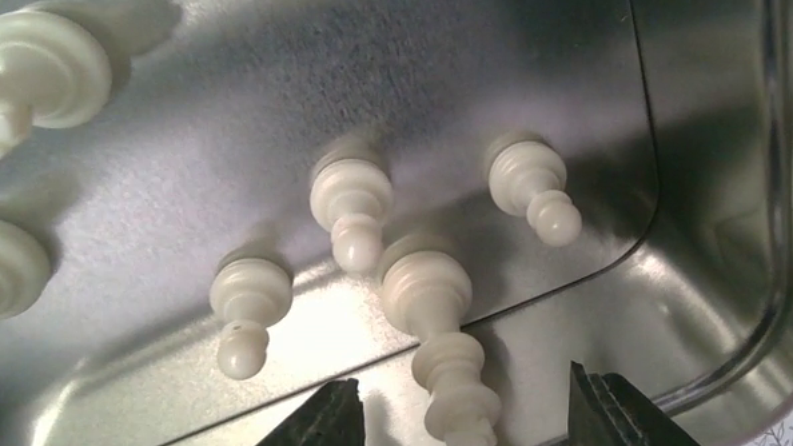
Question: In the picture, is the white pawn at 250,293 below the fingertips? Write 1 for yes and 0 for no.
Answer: 0.

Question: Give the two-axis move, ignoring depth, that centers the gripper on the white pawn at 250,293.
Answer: 0.05 meters to the left and 0.01 meters up, roughly.

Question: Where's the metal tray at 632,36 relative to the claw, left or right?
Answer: I'd say right.

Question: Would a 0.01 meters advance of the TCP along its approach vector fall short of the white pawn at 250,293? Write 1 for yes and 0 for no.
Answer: 1

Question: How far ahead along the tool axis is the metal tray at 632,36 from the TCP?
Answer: It's 0.04 meters.

